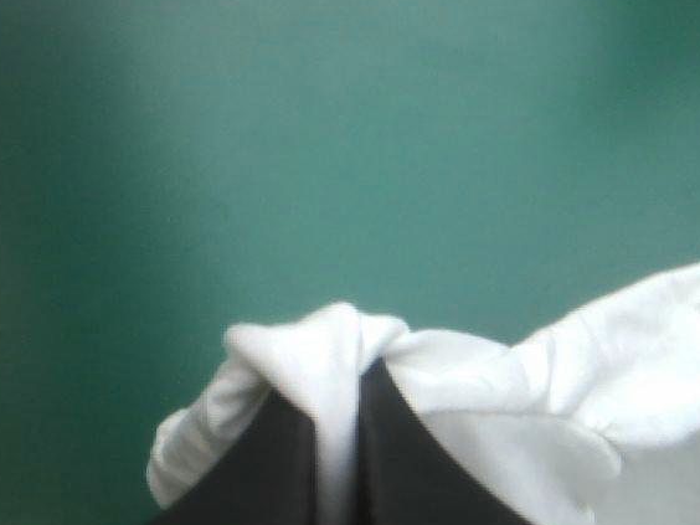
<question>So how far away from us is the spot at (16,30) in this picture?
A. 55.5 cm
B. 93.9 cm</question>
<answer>A. 55.5 cm</answer>
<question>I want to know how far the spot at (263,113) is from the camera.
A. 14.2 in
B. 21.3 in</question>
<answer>B. 21.3 in</answer>
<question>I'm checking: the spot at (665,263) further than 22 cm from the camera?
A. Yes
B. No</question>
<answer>A. Yes</answer>
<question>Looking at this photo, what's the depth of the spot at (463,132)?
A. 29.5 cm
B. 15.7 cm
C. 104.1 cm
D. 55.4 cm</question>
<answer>D. 55.4 cm</answer>
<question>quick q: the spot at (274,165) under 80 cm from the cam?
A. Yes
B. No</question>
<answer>A. Yes</answer>
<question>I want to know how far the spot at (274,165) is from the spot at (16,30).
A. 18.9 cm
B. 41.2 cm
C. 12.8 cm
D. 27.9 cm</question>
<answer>D. 27.9 cm</answer>
